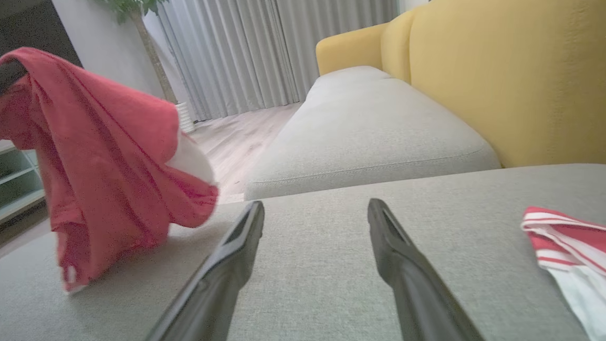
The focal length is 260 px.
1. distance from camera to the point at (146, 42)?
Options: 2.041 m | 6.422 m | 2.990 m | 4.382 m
2.990 m
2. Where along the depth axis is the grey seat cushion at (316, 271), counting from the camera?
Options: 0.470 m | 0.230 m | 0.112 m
0.230 m
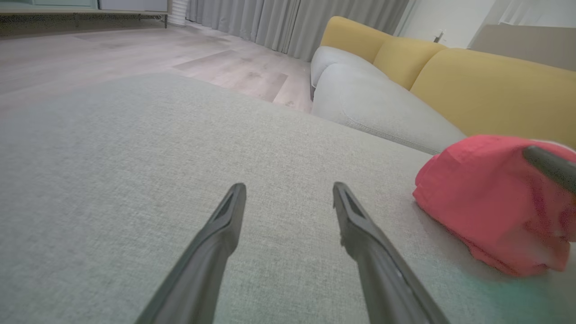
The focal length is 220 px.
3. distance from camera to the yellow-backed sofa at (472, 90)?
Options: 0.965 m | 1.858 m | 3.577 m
0.965 m
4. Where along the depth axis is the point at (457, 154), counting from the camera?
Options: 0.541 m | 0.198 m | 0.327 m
0.198 m
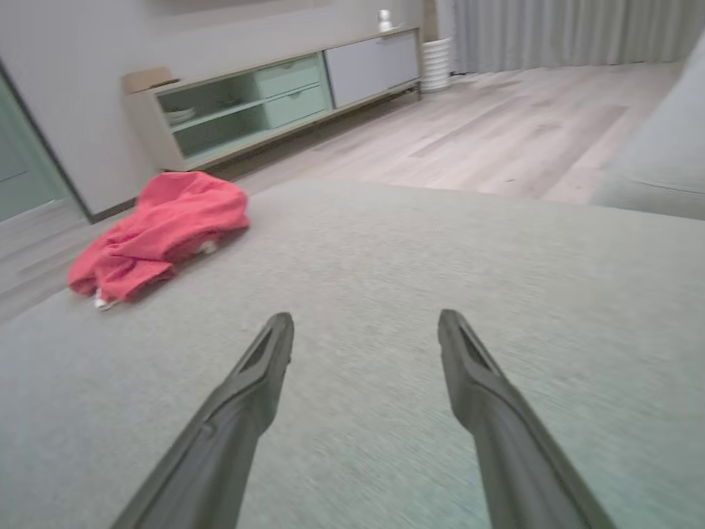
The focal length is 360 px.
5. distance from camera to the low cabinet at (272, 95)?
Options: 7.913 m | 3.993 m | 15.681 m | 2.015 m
2.015 m
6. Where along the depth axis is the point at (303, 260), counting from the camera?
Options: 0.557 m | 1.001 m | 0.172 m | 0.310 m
0.310 m
